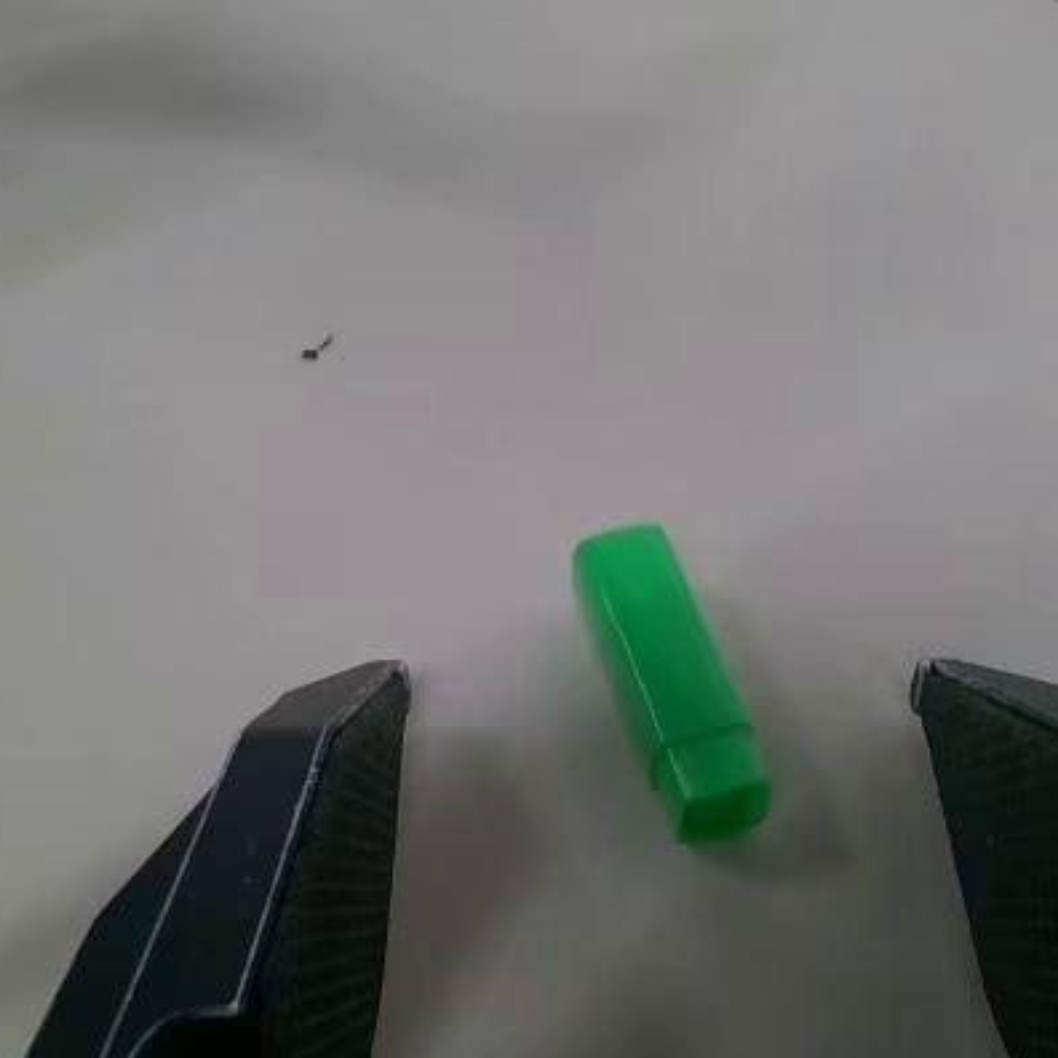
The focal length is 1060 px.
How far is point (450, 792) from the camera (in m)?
0.105
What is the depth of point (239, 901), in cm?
6.2
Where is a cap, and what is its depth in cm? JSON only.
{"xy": [669, 674], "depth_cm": 9.8}
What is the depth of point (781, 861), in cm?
9.9
